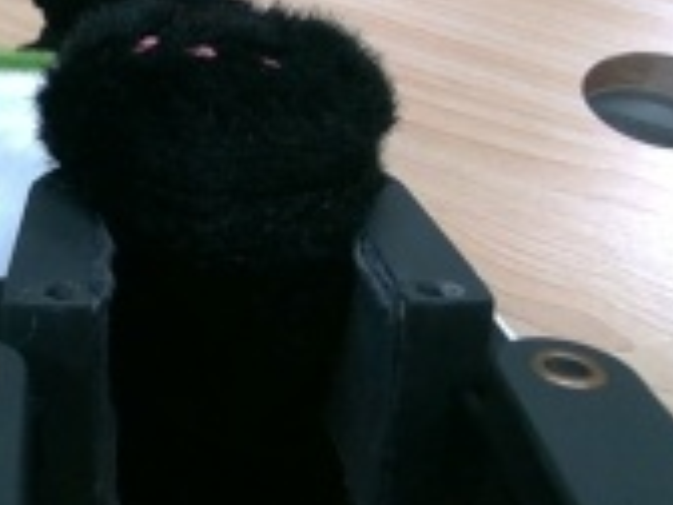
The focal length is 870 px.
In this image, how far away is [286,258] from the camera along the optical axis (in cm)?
8.6

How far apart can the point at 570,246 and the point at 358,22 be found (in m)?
0.122

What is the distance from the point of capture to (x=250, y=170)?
84 millimetres

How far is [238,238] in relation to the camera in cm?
8.4

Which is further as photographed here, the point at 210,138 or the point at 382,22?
the point at 382,22

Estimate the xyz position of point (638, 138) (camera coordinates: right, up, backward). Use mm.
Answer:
(95, 38, -308)

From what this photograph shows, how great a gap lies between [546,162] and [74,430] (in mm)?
241

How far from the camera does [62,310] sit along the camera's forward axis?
7.1cm

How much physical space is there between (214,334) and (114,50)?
0.031 metres

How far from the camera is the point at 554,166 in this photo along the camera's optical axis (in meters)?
0.294

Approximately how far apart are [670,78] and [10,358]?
31.0 cm

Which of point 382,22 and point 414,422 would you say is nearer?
point 414,422

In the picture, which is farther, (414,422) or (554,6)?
(554,6)

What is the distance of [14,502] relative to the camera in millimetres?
54

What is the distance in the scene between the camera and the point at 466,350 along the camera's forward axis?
8.1 centimetres

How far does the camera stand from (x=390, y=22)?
0.339 metres

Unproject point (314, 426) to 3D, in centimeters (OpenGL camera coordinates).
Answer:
(-0.3, -1.8, -9.5)

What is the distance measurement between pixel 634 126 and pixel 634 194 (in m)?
0.036

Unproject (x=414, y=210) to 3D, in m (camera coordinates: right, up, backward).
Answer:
(0.008, 0.005, -0.095)

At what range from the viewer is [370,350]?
0.084 metres

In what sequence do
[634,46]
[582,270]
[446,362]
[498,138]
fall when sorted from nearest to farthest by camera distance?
[446,362] → [582,270] → [498,138] → [634,46]

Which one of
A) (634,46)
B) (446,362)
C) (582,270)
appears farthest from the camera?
(634,46)

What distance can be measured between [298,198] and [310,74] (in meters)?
0.013
